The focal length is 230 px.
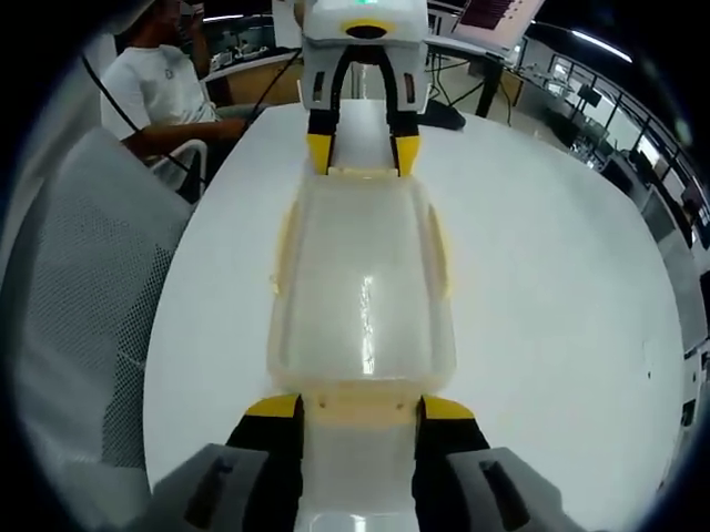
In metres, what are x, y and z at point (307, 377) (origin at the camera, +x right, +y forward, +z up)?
(-0.026, 0.118, -0.051)

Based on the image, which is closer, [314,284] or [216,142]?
[314,284]

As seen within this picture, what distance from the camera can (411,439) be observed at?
0.11 meters

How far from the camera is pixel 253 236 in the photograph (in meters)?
0.17

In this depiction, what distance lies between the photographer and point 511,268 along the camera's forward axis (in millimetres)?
165

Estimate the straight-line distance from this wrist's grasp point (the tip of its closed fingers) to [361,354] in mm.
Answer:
20

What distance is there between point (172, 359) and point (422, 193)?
0.791 ft

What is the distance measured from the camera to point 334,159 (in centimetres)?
22.3

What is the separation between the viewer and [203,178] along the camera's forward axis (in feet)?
1.87

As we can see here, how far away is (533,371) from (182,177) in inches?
37.86

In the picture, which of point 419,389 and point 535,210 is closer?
point 419,389

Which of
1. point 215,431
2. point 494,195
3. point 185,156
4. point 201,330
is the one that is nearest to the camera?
point 215,431

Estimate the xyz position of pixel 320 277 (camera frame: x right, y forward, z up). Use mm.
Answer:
(-23, 145, 4)

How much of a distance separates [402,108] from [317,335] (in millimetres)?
175

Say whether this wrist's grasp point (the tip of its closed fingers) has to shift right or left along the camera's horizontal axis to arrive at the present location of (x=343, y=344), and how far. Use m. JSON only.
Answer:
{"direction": "left", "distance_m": 0.018}

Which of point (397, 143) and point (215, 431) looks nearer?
point (215, 431)

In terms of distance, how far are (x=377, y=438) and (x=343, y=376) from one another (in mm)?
43

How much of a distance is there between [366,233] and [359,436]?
130 mm

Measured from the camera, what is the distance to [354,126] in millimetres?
261

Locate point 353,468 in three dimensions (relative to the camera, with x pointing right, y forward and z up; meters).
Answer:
(-0.002, 0.105, -0.106)

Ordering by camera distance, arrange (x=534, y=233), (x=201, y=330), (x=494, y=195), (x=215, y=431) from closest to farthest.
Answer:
1. (x=215, y=431)
2. (x=201, y=330)
3. (x=534, y=233)
4. (x=494, y=195)

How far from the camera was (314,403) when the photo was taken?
112 millimetres

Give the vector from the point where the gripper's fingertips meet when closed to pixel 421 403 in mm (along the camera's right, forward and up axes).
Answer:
(21, -25, -4)

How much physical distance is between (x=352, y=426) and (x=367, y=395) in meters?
0.02

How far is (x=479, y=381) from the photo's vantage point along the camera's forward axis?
12.7 cm

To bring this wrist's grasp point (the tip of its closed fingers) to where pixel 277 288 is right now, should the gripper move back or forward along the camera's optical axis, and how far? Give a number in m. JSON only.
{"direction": "forward", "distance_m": 0.020}

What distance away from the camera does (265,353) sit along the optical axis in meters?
0.14
